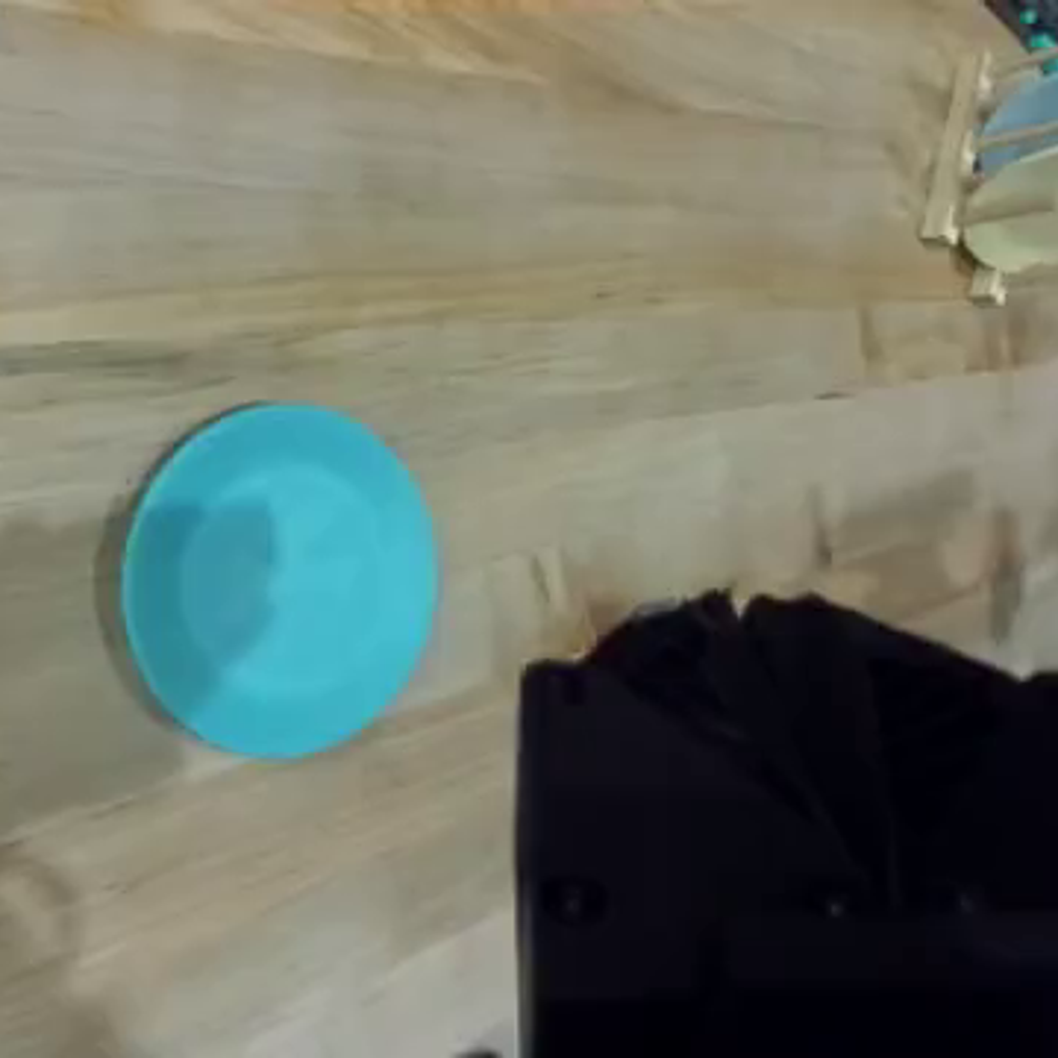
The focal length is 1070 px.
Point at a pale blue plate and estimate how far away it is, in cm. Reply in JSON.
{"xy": [277, 545], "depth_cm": 34.9}
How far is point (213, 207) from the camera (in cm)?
33.5
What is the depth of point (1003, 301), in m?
0.659
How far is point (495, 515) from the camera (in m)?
0.415
